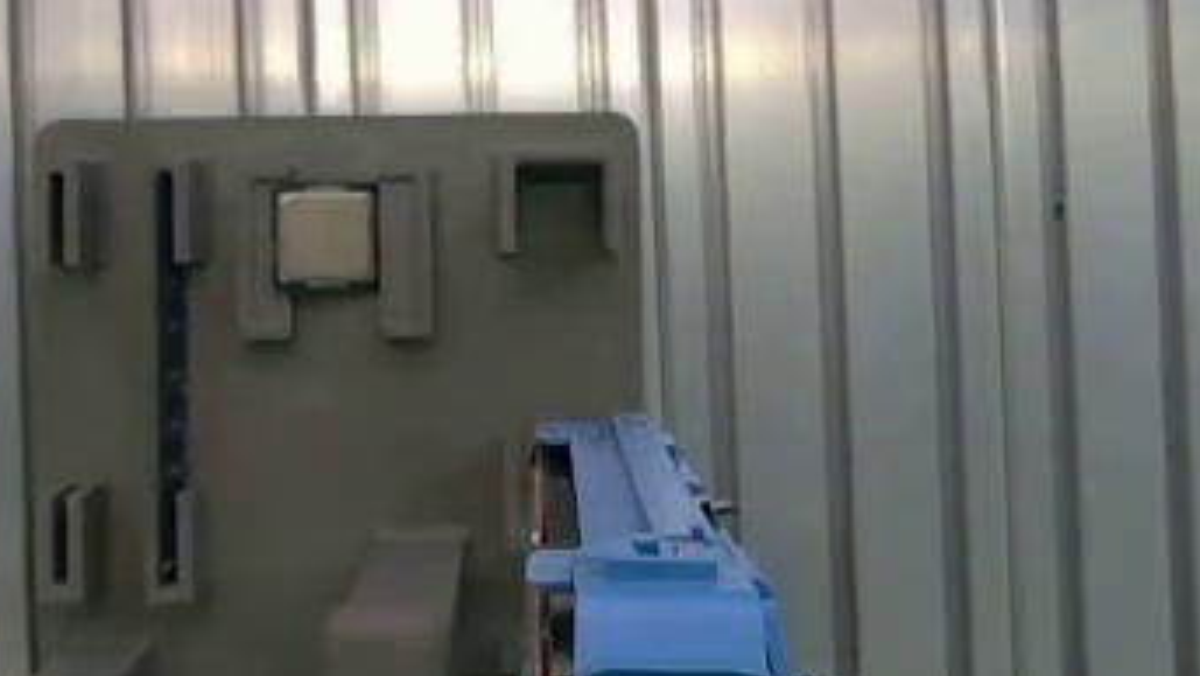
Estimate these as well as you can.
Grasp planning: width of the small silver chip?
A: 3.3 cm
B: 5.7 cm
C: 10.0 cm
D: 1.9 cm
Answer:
A
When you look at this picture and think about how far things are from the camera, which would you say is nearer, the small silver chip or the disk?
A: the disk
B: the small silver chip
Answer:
A
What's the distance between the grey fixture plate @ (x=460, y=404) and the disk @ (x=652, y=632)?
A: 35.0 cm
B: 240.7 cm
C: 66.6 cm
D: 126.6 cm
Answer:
A
